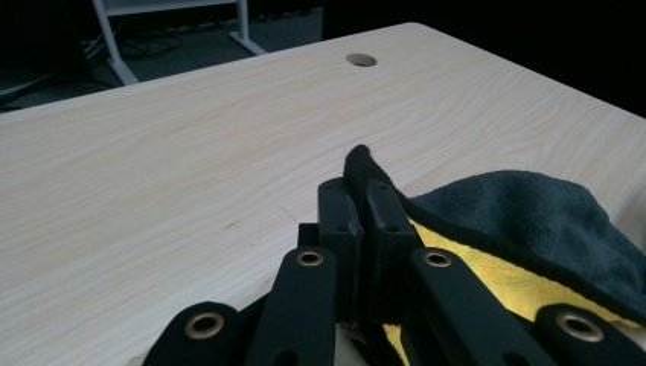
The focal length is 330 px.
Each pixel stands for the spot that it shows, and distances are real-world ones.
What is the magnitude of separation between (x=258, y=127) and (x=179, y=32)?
2182 mm

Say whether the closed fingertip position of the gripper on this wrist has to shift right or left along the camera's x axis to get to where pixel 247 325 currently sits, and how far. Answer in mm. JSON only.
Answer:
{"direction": "left", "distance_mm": 23}

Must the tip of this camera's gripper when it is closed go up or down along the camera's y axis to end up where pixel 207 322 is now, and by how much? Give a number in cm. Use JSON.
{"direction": "down", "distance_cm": 1.7}

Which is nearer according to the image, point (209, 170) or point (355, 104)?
point (209, 170)

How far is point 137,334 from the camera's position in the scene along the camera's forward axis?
7.89 inches

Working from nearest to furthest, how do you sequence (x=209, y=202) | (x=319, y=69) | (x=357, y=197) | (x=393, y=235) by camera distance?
(x=393, y=235), (x=357, y=197), (x=209, y=202), (x=319, y=69)

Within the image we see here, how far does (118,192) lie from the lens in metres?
0.279

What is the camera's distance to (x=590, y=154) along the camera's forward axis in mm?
396

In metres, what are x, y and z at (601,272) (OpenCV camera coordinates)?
(0.202, 0.065, 0.239)

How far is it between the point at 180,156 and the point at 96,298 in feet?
0.480

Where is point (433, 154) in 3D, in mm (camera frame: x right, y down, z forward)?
(121, -31, 363)

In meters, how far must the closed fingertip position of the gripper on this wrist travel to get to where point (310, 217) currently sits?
0.170

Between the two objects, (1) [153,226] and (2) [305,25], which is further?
(2) [305,25]

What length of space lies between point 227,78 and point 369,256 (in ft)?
1.339

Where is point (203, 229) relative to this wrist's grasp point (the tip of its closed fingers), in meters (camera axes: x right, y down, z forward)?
(-0.104, 0.029, 0.148)

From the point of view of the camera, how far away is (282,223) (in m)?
0.274

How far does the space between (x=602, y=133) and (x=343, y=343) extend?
0.456 metres

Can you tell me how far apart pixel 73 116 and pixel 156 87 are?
3.68 inches

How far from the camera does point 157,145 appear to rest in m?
0.327

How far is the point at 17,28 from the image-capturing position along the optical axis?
127.6 centimetres

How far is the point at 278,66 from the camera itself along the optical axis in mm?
476

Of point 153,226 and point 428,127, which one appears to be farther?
point 428,127

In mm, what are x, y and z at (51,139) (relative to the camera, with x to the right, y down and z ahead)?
(-264, -42, 318)

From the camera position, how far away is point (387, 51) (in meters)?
0.557

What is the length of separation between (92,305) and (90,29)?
222.9 centimetres

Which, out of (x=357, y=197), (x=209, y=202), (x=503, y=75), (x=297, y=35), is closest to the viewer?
(x=357, y=197)

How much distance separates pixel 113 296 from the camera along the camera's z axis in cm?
21.5
